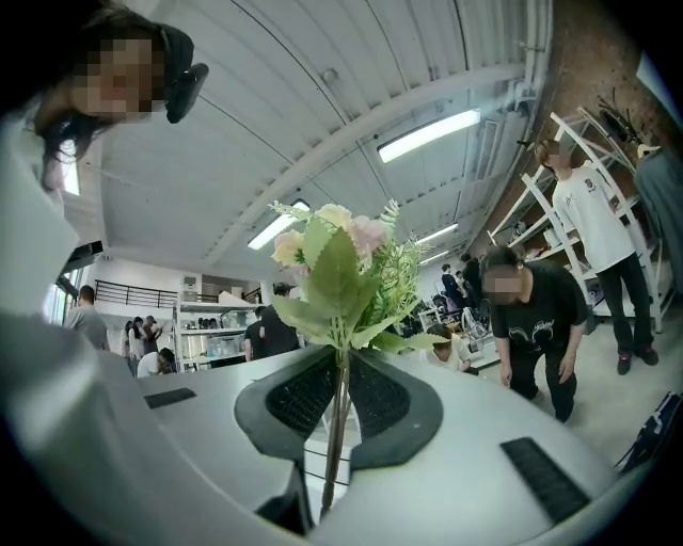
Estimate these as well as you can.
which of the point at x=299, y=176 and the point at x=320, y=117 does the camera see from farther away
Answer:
the point at x=299, y=176
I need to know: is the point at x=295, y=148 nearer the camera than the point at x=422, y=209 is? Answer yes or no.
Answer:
yes
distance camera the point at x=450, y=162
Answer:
roughly 2.07 metres
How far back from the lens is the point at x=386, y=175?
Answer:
roughly 2.17 metres
